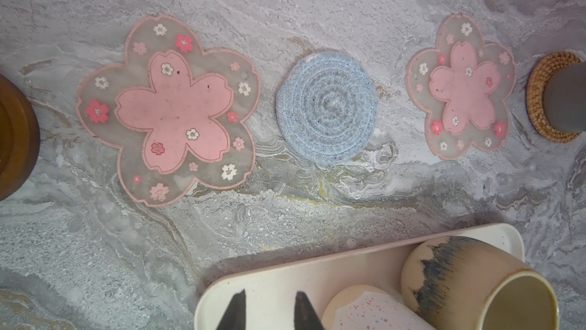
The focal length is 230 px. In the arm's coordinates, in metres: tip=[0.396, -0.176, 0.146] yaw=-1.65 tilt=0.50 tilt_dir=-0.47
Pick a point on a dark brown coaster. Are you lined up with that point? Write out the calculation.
Dark brown coaster: pixel (17, 136)
Going straight down, the gripper lands at: (239, 226)
Gap right in the image ≈ -0.169 m
Gap up in the image ≈ 0.075 m
Image right, in the arm's axes = (cos(yaw), sin(yaw)) = (cos(-1.65), sin(-1.65)) = (-0.079, -0.997)
Image up, in the arm's axes = (-sin(yaw), cos(yaw)) = (0.997, -0.079)
Move = gap right · image right + gap up · image up = -0.169 · (-0.079, -0.997) + 0.075 · (0.997, -0.079) = (0.088, 0.163) m
New position = tip + move = (0.396, -0.176) + (0.088, 0.163) = (0.484, -0.013) m
Length of the move = √(0.088² + 0.163²) = 0.185 m
Lined up (within 0.02 m)? 0.185 ≥ 0.02, so no
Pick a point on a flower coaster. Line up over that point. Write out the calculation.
Flower coaster: pixel (171, 111)
Going straight down, the gripper lands at: (239, 226)
Gap right in the image ≈ -0.061 m
Gap up in the image ≈ 0.099 m
Image right, in the arm's axes = (cos(yaw), sin(yaw)) = (cos(-1.65), sin(-1.65)) = (-0.079, -0.997)
Image up, in the arm's axes = (-sin(yaw), cos(yaw)) = (0.997, -0.079)
Move = gap right · image right + gap up · image up = -0.061 · (-0.079, -0.997) + 0.099 · (0.997, -0.079) = (0.104, 0.053) m
New position = tip + move = (0.396, -0.176) + (0.104, 0.053) = (0.500, -0.123) m
Length of the move = √(0.104² + 0.053²) = 0.117 m
Already lined up (within 0.02 m)? 0.117 ≥ 0.02, so no
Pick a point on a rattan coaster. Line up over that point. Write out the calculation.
Rattan coaster: pixel (535, 99)
Going straight down, the gripper lands at: (239, 226)
Gap right in the image ≈ 0.366 m
Gap up in the image ≈ 0.133 m
Image right, in the arm's axes = (cos(yaw), sin(yaw)) = (cos(-1.65), sin(-1.65)) = (-0.079, -0.997)
Image up, in the arm's axes = (-sin(yaw), cos(yaw)) = (0.997, -0.079)
Move = gap right · image right + gap up · image up = 0.366 · (-0.079, -0.997) + 0.133 · (0.997, -0.079) = (0.104, -0.375) m
New position = tip + move = (0.396, -0.176) + (0.104, -0.375) = (0.500, -0.551) m
Length of the move = √(0.104² + (-0.375)²) = 0.389 m
Already lined up (within 0.02 m)? 0.389 ≥ 0.02, so no
